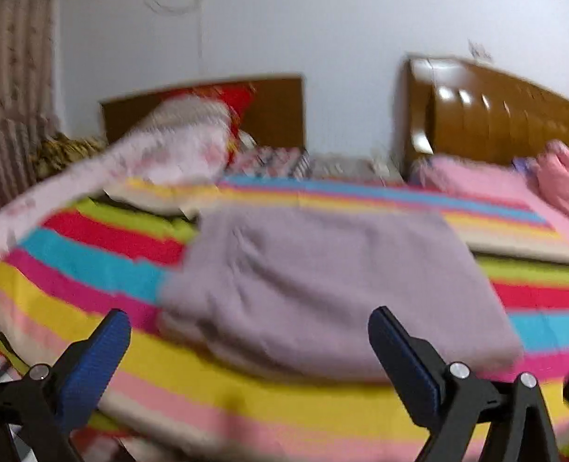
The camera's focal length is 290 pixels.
Input: Given the point at (102, 101) and the point at (431, 258), return the one closer to the camera.
Output: the point at (431, 258)
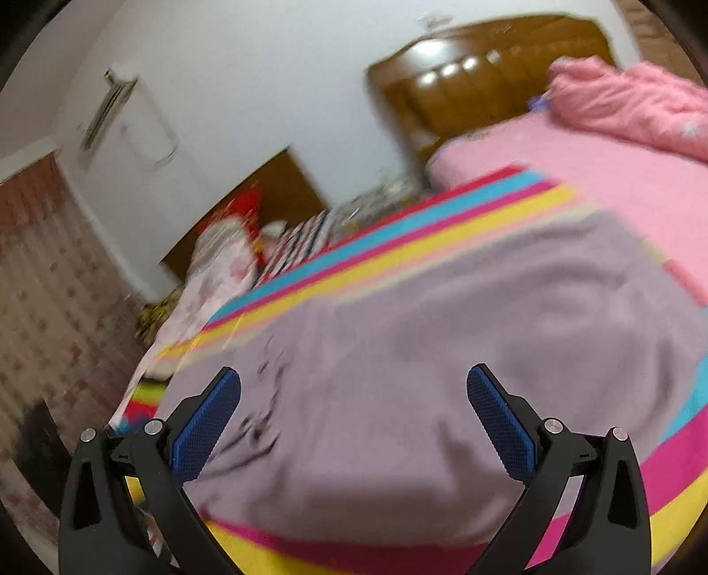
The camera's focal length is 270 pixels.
Input: Given the point at (269, 137) and the point at (399, 70), return the one closer to the camera.
Output: the point at (399, 70)
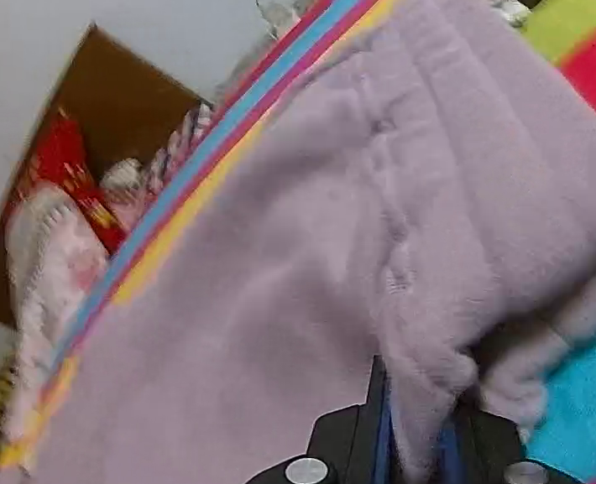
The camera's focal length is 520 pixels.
Input: Given the point at (49, 273) and the point at (467, 401), return the one closer to the camera.
Output: the point at (467, 401)
